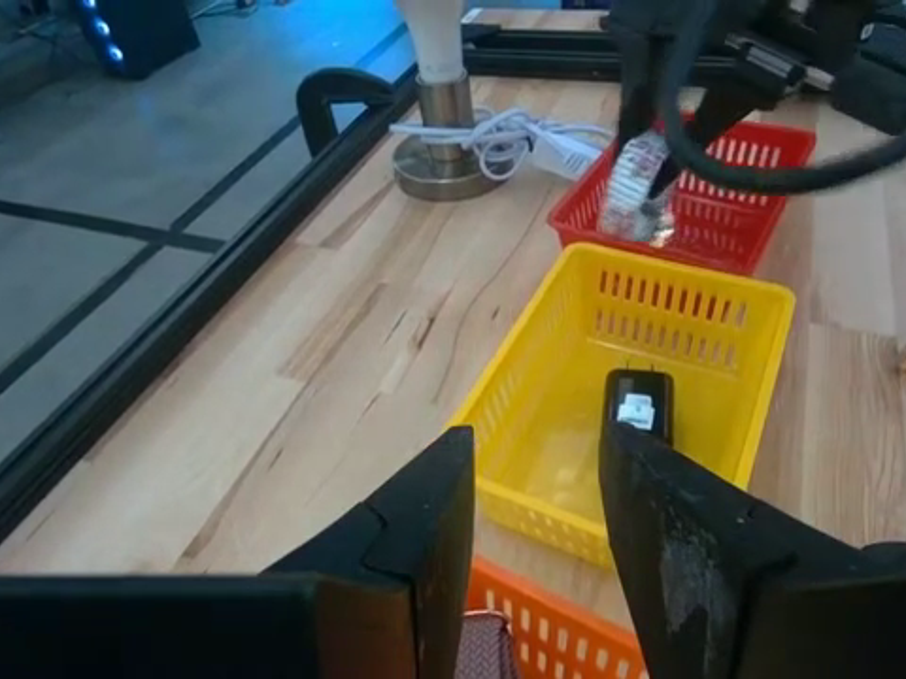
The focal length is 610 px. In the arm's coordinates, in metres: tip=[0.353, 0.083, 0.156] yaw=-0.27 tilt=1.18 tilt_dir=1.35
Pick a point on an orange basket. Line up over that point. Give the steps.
Orange basket: pixel (569, 647)
Where the gripper would land: below the picture
Error right in the picture ≈ 0.002 m
Error up in the picture ≈ 0.014 m
Picture right, in the arm's axes = (cos(yaw), sin(yaw)) = (cos(-0.27), sin(-0.27)) = (0.964, -0.267)
Picture up, in the arm's axes = (-sin(yaw), cos(yaw)) = (0.267, 0.964)
Move = error right × picture right + error up × picture up = 0.002 × (0.964, -0.267) + 0.014 × (0.267, 0.964) = (0.006, 0.013) m
Goal = tip + move = (0.353, 0.083) + (0.006, 0.013) = (0.359, 0.096) m
Length of the move = √(0.006² + 0.013²) = 0.014 m
Lined up before the move (within 0.02 m)? 0.014 < 0.02, so yes
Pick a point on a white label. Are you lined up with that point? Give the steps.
White label: pixel (637, 406)
Where the gripper would land: below the picture
Error right in the picture ≈ 0.043 m
Error up in the picture ≈ 0.116 m
Picture right, in the arm's axes = (cos(yaw), sin(yaw)) = (cos(-0.27), sin(-0.27)) = (0.964, -0.267)
Picture up, in the arm's axes = (-sin(yaw), cos(yaw)) = (0.267, 0.964)
Move = error right × picture right + error up × picture up = 0.043 × (0.964, -0.267) + 0.116 × (0.267, 0.964) = (0.072, 0.100) m
Goal = tip + move = (0.353, 0.083) + (0.072, 0.100) = (0.425, 0.183) m
Length of the move = √(0.072² + 0.100²) = 0.123 m
Lined up (within 0.02 m)? 0.123 ≥ 0.02, so no
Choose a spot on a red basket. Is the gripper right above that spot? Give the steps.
Red basket: pixel (723, 217)
Where the gripper would land: below the picture
Error right in the picture ≈ 0.135 m
Error up in the picture ≈ 0.296 m
Picture right, in the arm's axes = (cos(yaw), sin(yaw)) = (cos(-0.27), sin(-0.27)) = (0.964, -0.267)
Picture up, in the arm's axes = (-sin(yaw), cos(yaw)) = (0.267, 0.964)
Move = error right × picture right + error up × picture up = 0.135 × (0.964, -0.267) + 0.296 × (0.267, 0.964) = (0.209, 0.249) m
Goal = tip + move = (0.353, 0.083) + (0.209, 0.249) = (0.562, 0.332) m
Length of the move = √(0.209² + 0.249²) = 0.325 m
Lined up (within 0.02 m)? 0.325 ≥ 0.02, so no
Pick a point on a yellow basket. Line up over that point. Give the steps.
Yellow basket: pixel (627, 310)
Where the gripper would land: below the picture
Error right in the picture ≈ 0.049 m
Error up in the picture ≈ 0.183 m
Picture right, in the arm's axes = (cos(yaw), sin(yaw)) = (cos(-0.27), sin(-0.27)) = (0.964, -0.267)
Picture up, in the arm's axes = (-sin(yaw), cos(yaw)) = (0.267, 0.964)
Move = error right × picture right + error up × picture up = 0.049 × (0.964, -0.267) + 0.183 × (0.267, 0.964) = (0.096, 0.163) m
Goal = tip + move = (0.353, 0.083) + (0.096, 0.163) = (0.449, 0.246) m
Length of the move = √(0.096² + 0.163²) = 0.189 m
Lined up before the move (within 0.02 m)? 0.189 ≥ 0.02, so no
